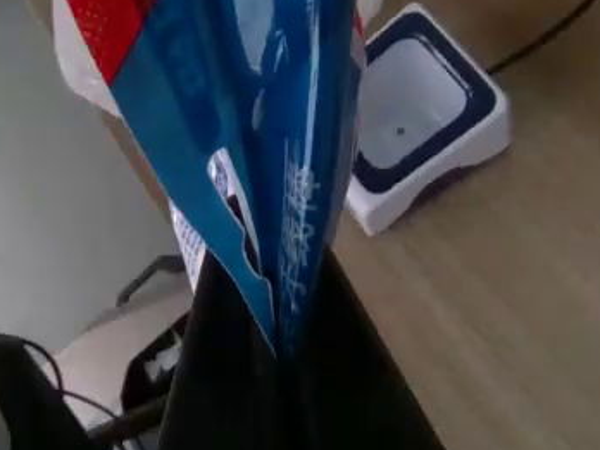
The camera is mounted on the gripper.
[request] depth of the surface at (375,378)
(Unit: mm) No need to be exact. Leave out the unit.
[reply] 80
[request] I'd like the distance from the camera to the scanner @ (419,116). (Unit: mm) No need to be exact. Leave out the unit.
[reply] 344
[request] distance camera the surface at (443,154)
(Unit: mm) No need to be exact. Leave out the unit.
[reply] 346
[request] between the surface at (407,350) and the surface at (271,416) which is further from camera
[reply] surface at (407,350)
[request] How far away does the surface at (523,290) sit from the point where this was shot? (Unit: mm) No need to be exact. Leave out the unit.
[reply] 351
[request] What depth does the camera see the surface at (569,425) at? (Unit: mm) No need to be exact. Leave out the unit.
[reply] 328
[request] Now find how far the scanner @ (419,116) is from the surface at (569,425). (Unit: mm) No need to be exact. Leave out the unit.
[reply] 189
